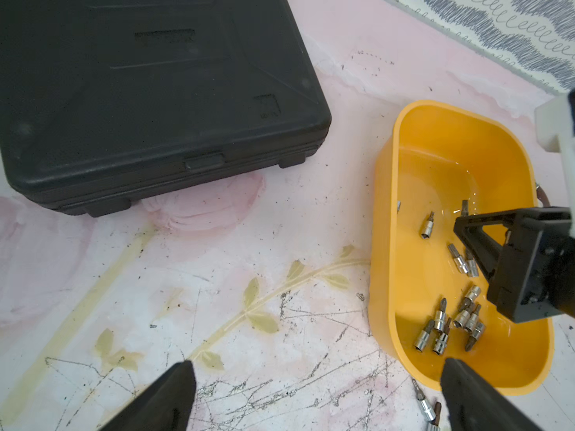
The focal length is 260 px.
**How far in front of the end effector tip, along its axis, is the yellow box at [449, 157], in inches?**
10.4

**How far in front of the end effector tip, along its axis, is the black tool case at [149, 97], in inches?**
5.8

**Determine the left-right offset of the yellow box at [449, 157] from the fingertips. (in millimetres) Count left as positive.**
-162

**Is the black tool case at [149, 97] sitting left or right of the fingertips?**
left

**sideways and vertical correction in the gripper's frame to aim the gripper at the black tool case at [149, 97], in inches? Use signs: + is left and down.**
(4.8, -3.2)

